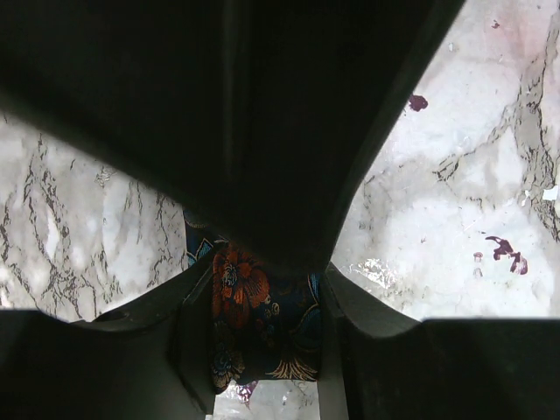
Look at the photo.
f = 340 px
point (250, 309) vs point (498, 226) nearer: point (250, 309)
point (525, 120) z distance from camera: 15.5 cm
farther one between point (508, 35) and point (160, 86): point (508, 35)
measured depth of point (276, 316): 10.1 cm
distance point (276, 316) to point (498, 226): 11.9 cm
point (32, 27) camera depth: 4.1 cm
